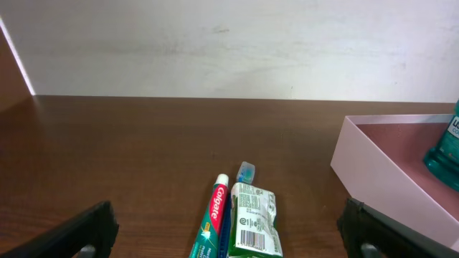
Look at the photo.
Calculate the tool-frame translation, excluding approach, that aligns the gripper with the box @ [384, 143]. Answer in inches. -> right by 9.7 in, then down by 4.3 in
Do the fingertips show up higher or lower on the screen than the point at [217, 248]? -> higher
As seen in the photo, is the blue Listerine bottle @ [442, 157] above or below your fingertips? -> above
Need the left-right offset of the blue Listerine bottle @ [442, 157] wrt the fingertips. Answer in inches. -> right by 12.6 in
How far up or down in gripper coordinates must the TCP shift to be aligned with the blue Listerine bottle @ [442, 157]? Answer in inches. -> down by 4.7 in
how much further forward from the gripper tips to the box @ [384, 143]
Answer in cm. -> roughly 25.0 cm
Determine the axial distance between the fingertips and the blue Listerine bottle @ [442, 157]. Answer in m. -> roughly 0.225 m
